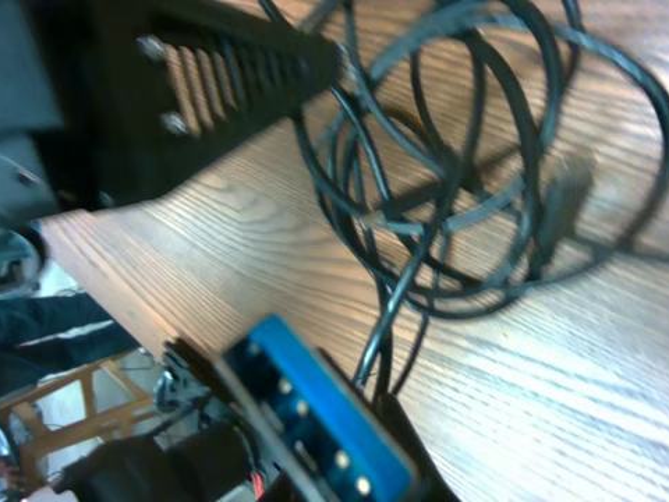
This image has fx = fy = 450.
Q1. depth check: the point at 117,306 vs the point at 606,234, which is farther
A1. the point at 117,306

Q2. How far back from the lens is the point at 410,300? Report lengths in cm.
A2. roughly 31.6cm

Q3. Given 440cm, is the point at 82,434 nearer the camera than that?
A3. yes

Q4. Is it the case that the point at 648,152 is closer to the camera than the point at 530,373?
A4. yes

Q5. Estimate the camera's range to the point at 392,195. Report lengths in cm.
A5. roughly 30.4cm

